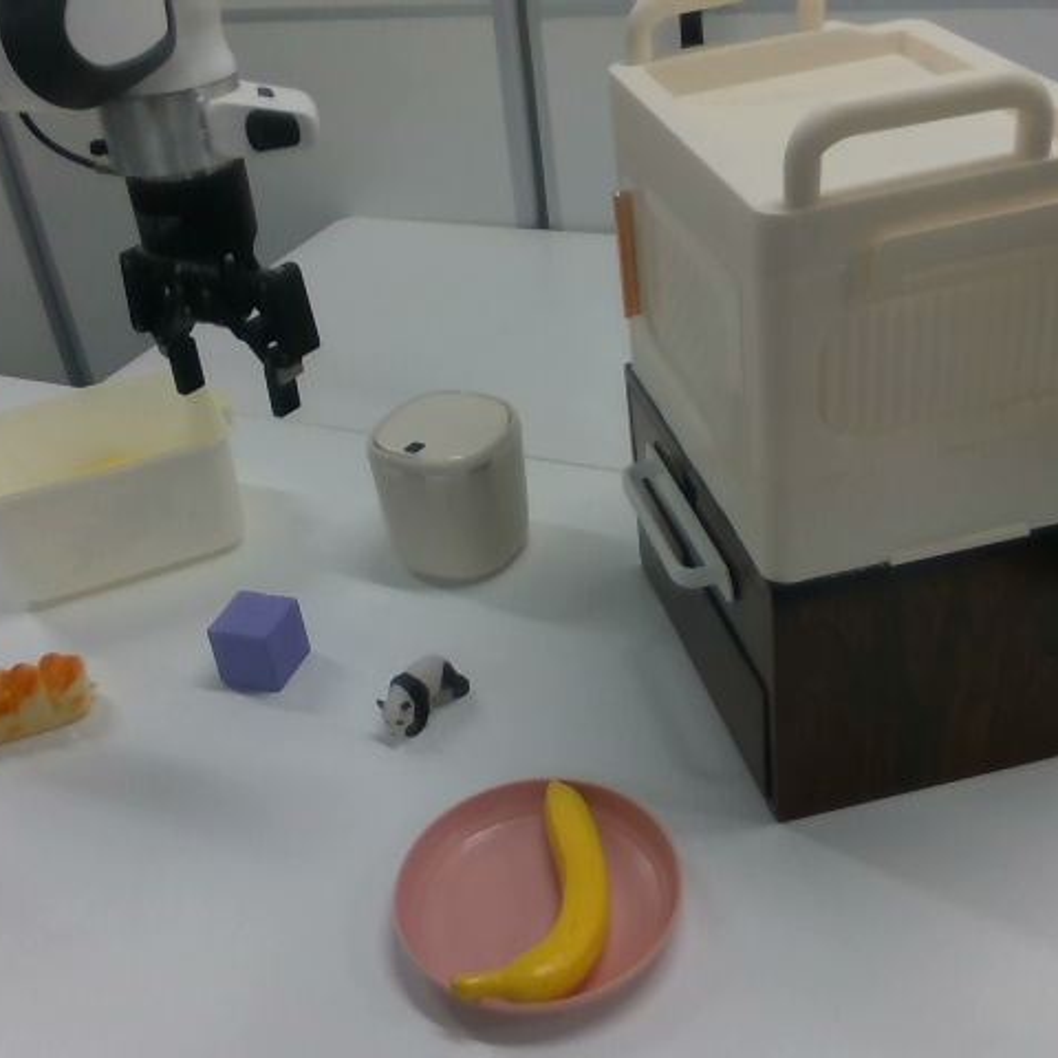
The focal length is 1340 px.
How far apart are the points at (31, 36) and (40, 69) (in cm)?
1.7
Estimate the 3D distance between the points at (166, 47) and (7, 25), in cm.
9.7
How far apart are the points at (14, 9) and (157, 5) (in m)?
0.084
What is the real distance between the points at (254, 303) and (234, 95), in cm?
13.5
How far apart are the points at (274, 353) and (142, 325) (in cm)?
12.2
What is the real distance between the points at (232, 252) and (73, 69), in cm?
16.8
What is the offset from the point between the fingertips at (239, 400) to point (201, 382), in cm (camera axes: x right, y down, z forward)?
-3.2, -1.5, 2.7
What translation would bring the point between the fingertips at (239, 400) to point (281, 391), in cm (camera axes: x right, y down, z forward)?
3.6, -0.2, -4.0
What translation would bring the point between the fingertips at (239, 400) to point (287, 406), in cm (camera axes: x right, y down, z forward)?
3.9, 0.8, -3.7
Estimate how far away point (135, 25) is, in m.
0.721
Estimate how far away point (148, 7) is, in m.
0.727
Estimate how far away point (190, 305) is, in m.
0.891
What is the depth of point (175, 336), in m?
0.928
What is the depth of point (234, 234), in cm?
84.4
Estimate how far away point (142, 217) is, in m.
0.838
